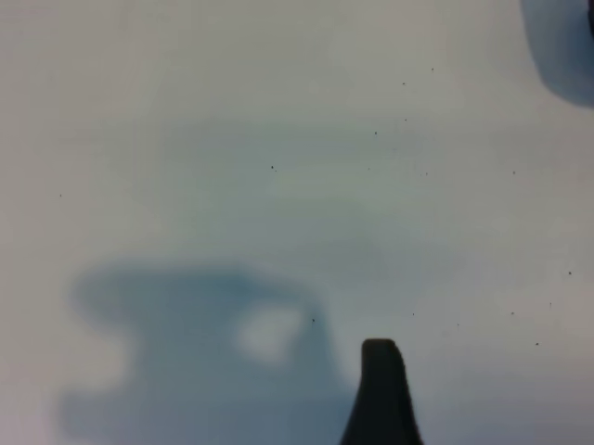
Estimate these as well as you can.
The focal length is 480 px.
Operator: Give the depth of the surface at (109, 332) relative to the camera.
Robot: 10.1 inches.
Operator: Which one is more in the foreground, the surface at (539, 275) or the surface at (407, 49)?
Robot: The surface at (539, 275).
Operator: Depth estimate for the surface at (382, 234), please.
Robot: 11.2 inches.
